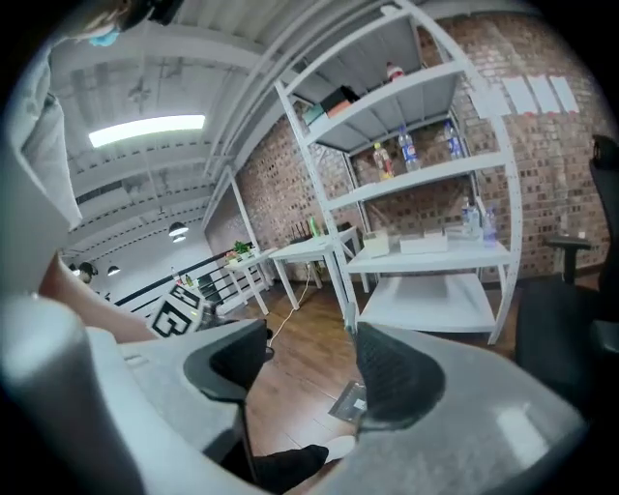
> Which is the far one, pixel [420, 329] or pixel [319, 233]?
Pixel [319, 233].
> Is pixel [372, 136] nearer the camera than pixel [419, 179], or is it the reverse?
Pixel [419, 179].
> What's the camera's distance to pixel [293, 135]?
144.9 cm.
